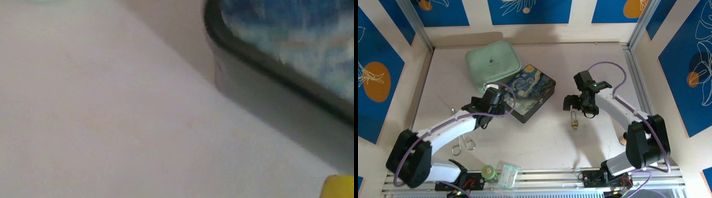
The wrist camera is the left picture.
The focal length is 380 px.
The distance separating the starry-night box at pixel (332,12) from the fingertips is 72 millimeters.
